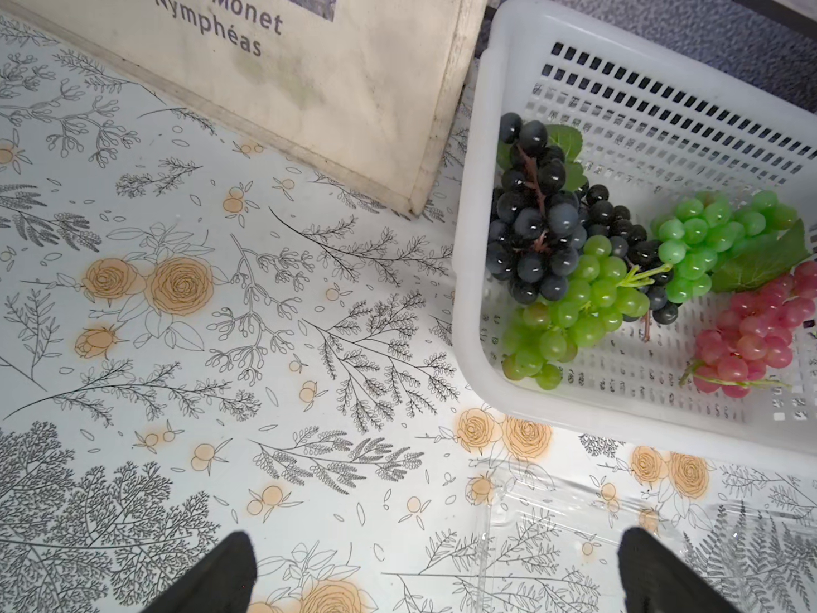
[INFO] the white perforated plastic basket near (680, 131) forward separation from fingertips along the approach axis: 27.9 cm
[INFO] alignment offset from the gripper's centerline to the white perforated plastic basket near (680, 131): right 20.2 cm, then up 8.7 cm
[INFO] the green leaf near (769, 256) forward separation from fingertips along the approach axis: 23.7 cm
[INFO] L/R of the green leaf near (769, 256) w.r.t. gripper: right
